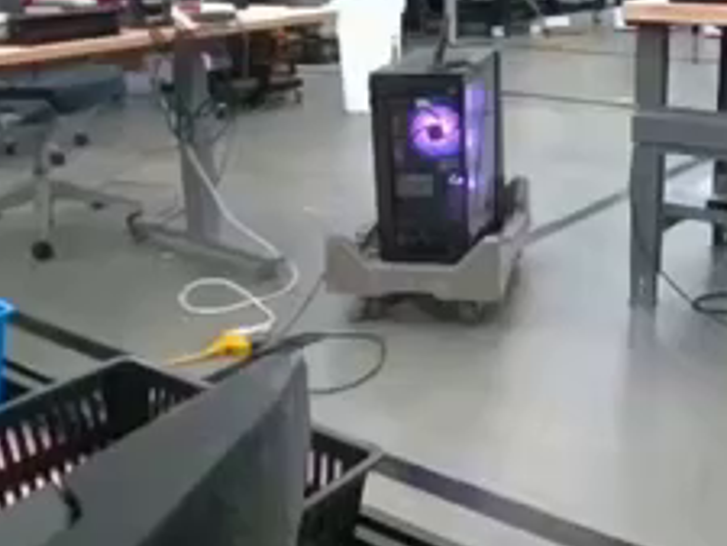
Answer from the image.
distance camera to the point at (117,130)	13.7ft
lens-to-point at (415,79) distance	7.9ft
the point at (515,505) camera distance	5.7ft
further back: the point at (376,353) or the point at (150,515)	the point at (376,353)
camera range to the point at (40,59)	7.1ft
